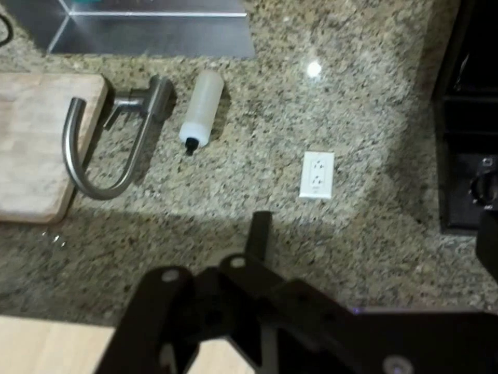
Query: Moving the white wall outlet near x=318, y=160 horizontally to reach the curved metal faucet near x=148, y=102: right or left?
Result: left
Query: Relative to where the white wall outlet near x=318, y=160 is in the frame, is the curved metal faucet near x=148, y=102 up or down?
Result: up
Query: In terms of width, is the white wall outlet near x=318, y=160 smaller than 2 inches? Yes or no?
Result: No.
